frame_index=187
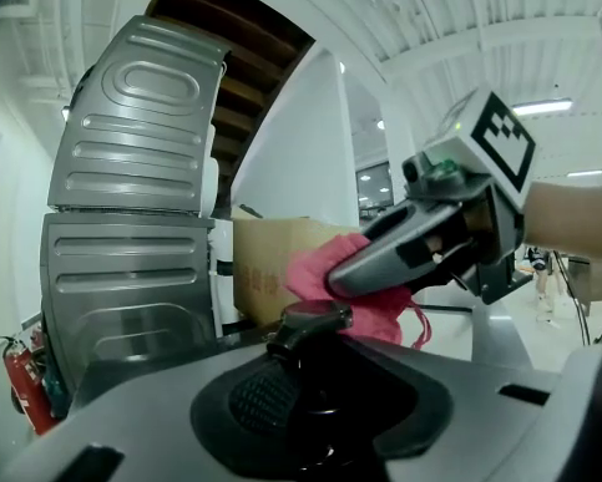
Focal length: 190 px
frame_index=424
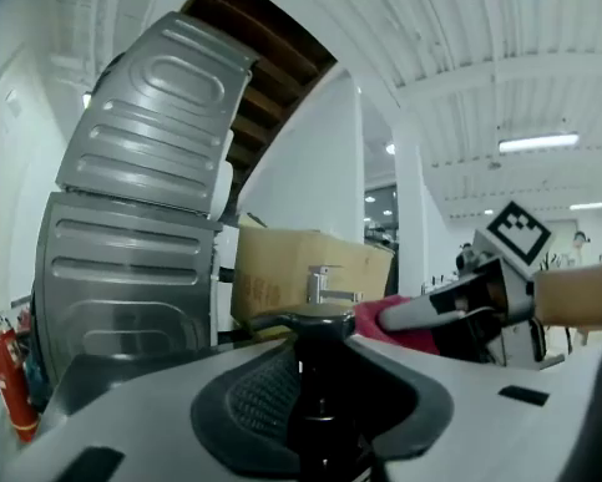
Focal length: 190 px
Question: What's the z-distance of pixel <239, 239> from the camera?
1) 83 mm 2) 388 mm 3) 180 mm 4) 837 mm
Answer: 4)

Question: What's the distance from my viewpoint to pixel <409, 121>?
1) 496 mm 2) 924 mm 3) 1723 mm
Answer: 3)

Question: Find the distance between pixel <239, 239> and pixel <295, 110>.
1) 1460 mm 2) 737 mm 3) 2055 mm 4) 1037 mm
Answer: 1)

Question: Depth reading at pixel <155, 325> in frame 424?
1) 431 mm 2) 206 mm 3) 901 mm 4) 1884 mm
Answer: 1)

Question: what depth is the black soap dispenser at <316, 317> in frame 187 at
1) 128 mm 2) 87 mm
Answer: 2)

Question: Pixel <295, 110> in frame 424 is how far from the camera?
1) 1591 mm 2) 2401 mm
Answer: 1)

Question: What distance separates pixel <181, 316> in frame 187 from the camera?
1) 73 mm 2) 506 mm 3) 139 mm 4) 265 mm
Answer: 2)

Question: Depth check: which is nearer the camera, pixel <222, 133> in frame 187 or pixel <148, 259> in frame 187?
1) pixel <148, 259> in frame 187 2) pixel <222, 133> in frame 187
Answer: 1)

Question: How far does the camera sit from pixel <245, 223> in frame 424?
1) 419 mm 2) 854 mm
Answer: 2)

